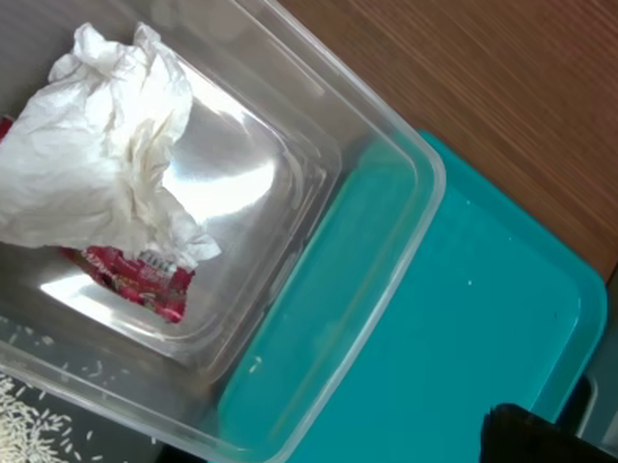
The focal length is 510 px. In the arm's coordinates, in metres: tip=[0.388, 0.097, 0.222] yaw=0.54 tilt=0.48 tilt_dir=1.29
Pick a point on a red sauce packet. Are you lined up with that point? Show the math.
Red sauce packet: pixel (145, 279)
Where the gripper would land: (113, 260)
Gap right in the image ≈ 0.017 m
Gap up in the image ≈ -0.011 m
Image right, in the arm's axes = (cos(yaw), sin(yaw)) = (cos(0.54), sin(0.54)) = (0.858, 0.514)
Image up, in the arm's axes = (-sin(yaw), cos(yaw)) = (-0.514, 0.858)
Move = gap right × image right + gap up × image up = 0.017 × (0.858, 0.514) + (-0.011) × (-0.514, 0.858) = (0.020, -0.001) m
Target = tip + move = (0.388, 0.097) + (0.020, -0.001) = (0.408, 0.096) m
Length of the move = √(0.020² + (-0.001)²) = 0.02002 m
Lined up (within 0.02 m)? 0.02002 ≥ 0.02, so no
